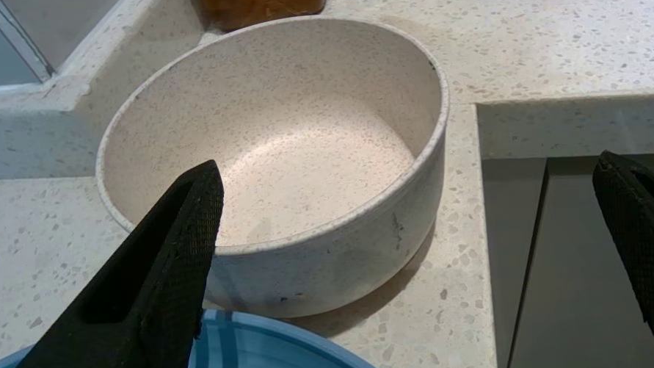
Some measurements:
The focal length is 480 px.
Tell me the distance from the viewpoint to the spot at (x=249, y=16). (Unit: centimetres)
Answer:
30.6 centimeters
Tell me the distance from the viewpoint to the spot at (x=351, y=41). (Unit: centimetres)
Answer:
19.5 centimeters
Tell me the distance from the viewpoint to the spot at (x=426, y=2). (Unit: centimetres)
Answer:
29.3 centimeters
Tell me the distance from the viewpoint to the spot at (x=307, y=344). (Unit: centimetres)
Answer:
12.8 centimeters
